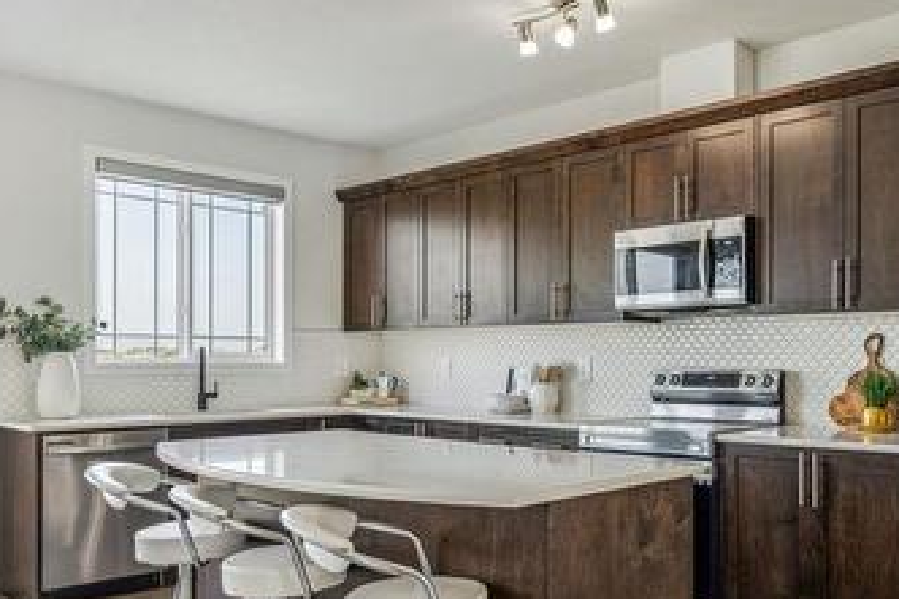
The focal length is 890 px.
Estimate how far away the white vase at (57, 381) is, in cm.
465.6
